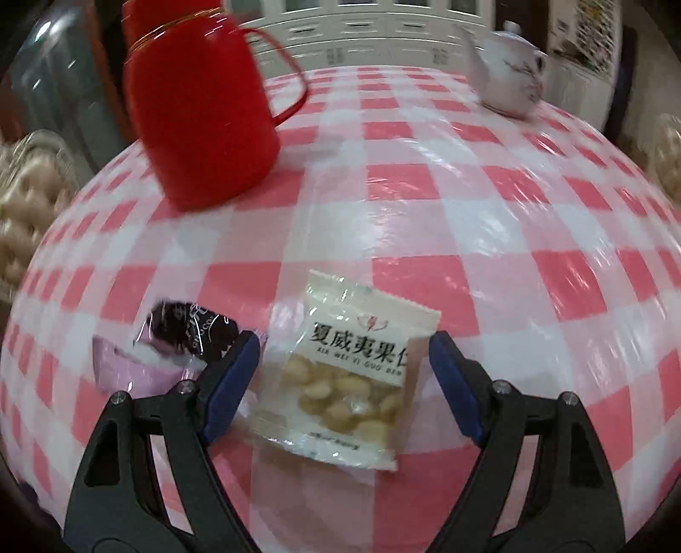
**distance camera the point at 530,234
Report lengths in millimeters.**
157 mm

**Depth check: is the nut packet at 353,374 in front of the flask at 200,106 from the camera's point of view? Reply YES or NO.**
YES

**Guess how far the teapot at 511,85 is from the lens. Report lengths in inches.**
10.0 in

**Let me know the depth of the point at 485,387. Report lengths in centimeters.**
7.1 cm

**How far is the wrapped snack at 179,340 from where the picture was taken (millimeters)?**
114 mm

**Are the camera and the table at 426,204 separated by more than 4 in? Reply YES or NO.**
YES

